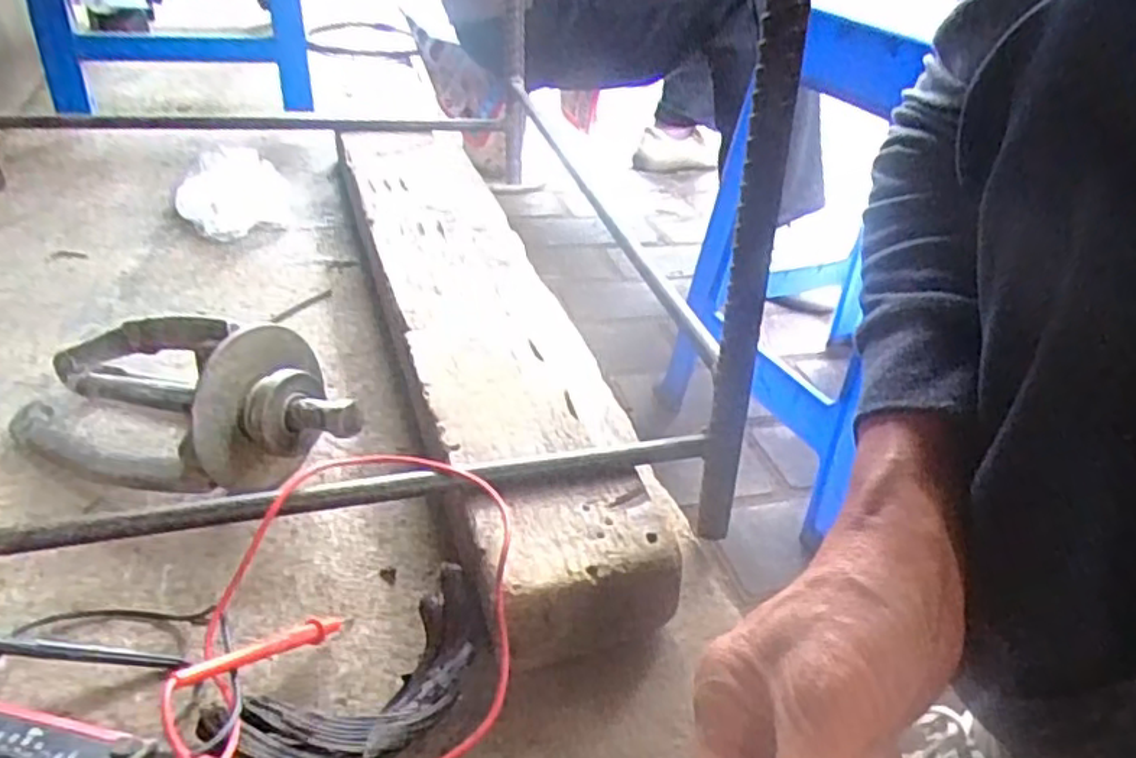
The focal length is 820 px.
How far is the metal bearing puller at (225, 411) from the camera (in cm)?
48.8
